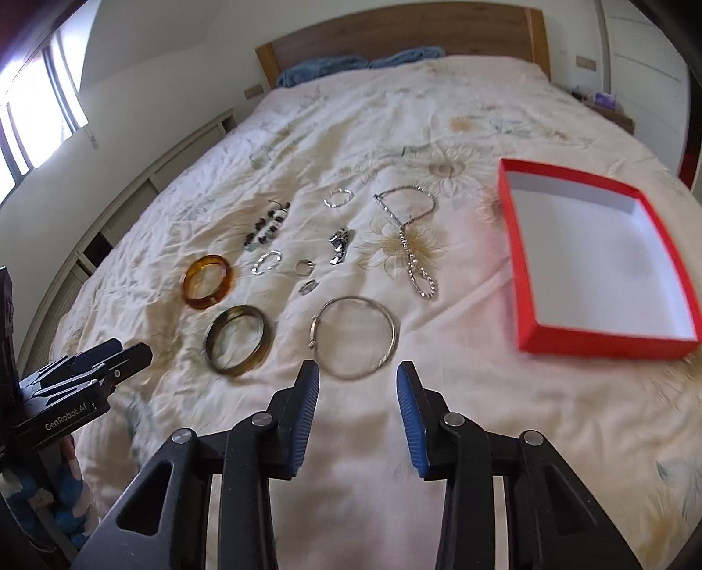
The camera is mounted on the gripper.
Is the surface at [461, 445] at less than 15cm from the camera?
Yep
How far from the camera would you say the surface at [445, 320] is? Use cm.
19.9cm
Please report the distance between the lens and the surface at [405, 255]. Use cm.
24.7cm
